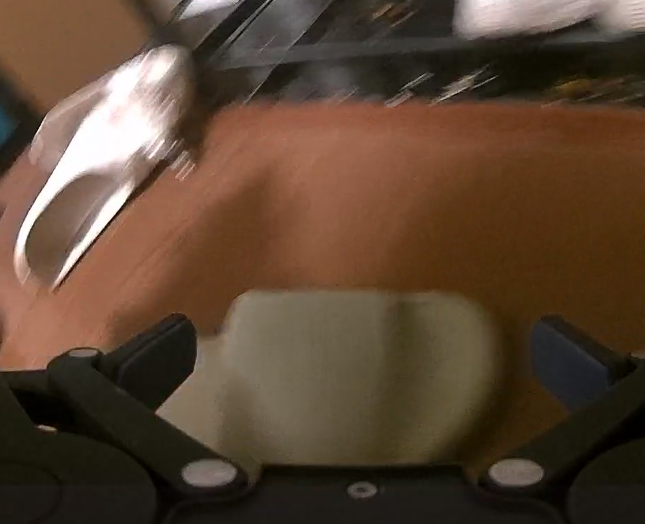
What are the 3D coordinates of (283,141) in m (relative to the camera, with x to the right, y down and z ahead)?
(-0.034, -0.102, 0.440)

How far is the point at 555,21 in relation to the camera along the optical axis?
0.263m

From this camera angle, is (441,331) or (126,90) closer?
(441,331)

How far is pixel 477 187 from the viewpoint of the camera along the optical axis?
31.2 centimetres

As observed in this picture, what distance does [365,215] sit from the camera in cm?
34.5

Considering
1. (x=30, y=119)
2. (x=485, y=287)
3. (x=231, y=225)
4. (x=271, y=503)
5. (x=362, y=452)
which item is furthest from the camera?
(x=30, y=119)

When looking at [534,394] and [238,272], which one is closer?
[534,394]

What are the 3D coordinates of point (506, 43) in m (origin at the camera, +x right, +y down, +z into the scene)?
(0.117, -0.138, 0.300)

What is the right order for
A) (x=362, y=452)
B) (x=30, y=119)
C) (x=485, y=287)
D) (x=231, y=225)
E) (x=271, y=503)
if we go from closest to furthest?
1. (x=271, y=503)
2. (x=362, y=452)
3. (x=485, y=287)
4. (x=231, y=225)
5. (x=30, y=119)

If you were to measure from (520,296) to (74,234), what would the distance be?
446 mm

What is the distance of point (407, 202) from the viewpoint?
1.092 feet

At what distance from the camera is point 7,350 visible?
0.474 metres

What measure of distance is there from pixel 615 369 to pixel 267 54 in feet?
1.392

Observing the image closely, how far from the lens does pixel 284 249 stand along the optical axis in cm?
36.4

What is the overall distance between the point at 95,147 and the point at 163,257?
5.49 inches

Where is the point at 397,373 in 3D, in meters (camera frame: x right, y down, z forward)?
(0.031, 0.047, 0.214)

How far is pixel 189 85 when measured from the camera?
484 millimetres

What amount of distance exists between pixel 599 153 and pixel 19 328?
1.793 feet

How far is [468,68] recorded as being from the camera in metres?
0.383

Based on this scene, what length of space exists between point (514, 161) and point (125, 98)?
14.34 inches

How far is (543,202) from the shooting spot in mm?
282

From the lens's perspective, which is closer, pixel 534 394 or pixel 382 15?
pixel 534 394

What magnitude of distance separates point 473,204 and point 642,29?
14.7 centimetres
